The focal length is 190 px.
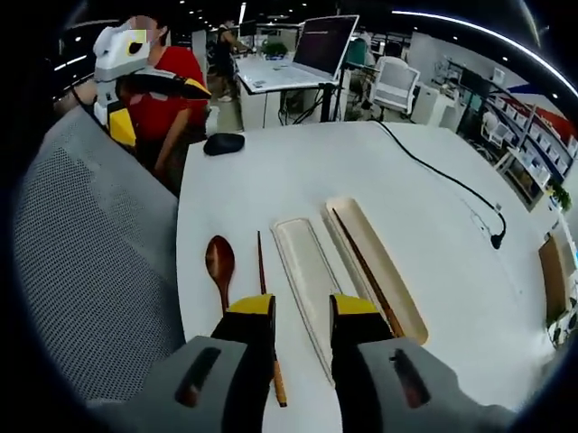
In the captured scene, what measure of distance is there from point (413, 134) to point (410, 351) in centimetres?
72.1

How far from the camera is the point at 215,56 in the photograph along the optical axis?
254.4 centimetres

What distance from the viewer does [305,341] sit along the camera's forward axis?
17.7 centimetres

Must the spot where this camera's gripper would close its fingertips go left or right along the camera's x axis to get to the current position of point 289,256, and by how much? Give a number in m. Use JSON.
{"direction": "left", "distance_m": 0.023}

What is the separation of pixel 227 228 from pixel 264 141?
262 mm

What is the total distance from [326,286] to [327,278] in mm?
11

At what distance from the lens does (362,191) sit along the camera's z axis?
0.34m

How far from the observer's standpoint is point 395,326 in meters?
0.18

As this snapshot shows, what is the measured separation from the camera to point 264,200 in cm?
31.1

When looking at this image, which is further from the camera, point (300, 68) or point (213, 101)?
point (213, 101)

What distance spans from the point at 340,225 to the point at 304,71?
617 mm

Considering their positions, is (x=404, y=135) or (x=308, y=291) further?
(x=404, y=135)

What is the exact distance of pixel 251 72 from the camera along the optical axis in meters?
0.59

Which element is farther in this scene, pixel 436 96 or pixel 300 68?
pixel 436 96

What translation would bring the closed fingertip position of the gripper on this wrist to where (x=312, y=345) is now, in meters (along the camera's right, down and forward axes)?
(0.004, 0.094, 0.046)

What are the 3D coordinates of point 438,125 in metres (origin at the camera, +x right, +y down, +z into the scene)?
(2.790, -1.702, 2.769)

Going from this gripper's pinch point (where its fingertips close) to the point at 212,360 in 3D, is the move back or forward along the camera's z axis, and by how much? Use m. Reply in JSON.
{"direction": "back", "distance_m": 0.080}

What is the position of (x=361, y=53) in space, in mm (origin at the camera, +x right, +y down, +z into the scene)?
(605, -1510, 1289)

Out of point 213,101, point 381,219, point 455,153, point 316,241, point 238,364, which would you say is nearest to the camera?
point 238,364

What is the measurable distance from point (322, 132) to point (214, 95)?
376.0 cm

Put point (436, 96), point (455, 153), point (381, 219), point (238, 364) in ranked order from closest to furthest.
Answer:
point (238, 364) < point (381, 219) < point (455, 153) < point (436, 96)

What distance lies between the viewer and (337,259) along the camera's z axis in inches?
9.72

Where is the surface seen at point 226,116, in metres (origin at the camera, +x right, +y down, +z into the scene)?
(-1.075, -1.407, 2.458)

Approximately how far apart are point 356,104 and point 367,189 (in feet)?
8.00

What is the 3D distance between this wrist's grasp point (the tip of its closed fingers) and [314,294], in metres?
0.10

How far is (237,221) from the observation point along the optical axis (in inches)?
11.05

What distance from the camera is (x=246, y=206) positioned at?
0.30 m
